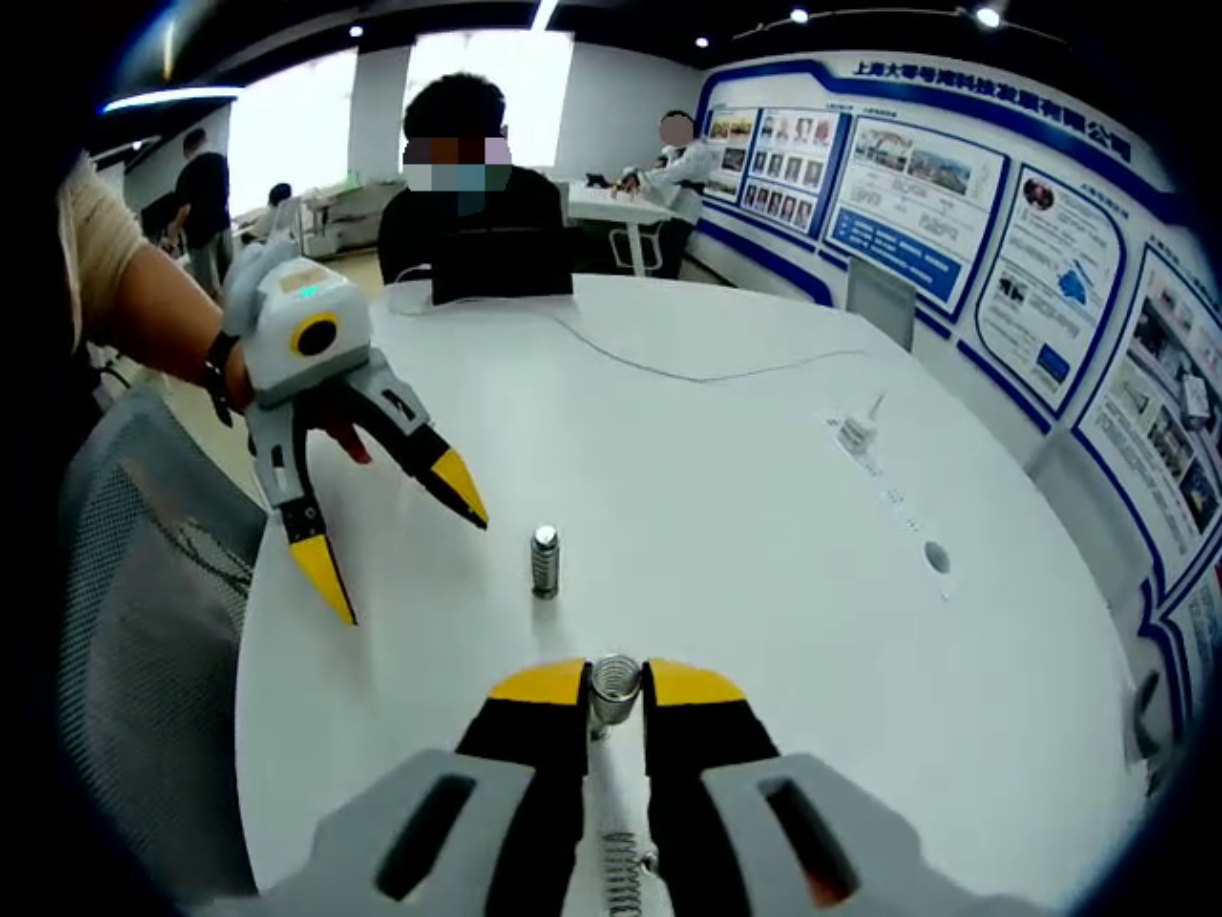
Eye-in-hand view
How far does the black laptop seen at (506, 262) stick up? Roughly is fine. I'd say 10 centimetres.
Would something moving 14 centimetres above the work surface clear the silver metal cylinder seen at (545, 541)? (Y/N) Y
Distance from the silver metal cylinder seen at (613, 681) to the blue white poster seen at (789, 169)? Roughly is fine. Estimated: 342 centimetres.
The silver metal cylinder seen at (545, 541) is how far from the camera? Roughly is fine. Depth: 20 centimetres.
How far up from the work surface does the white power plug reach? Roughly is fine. I'd say 4 centimetres.
